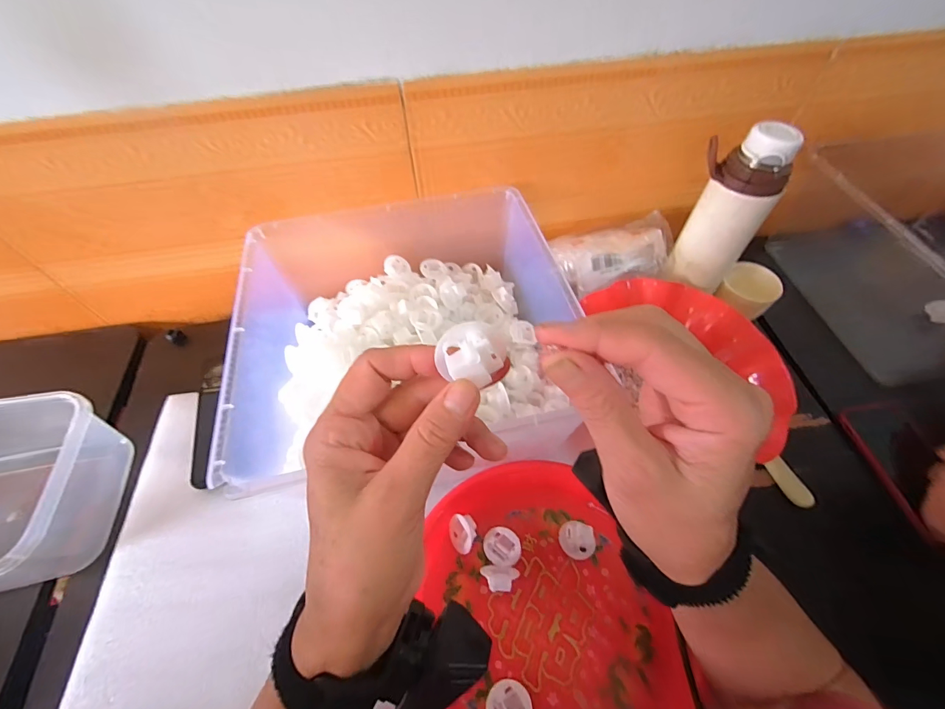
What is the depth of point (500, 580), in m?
0.334
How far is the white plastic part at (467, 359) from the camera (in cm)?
18.0
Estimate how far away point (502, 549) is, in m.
0.350
